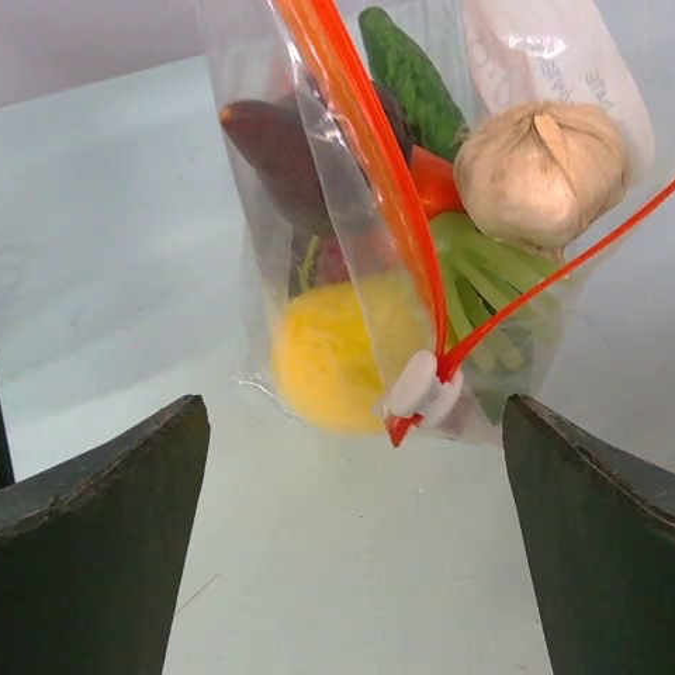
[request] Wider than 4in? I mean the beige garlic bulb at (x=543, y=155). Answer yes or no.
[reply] no
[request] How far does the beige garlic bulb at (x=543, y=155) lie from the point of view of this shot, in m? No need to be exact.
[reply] 0.17m, roughly.
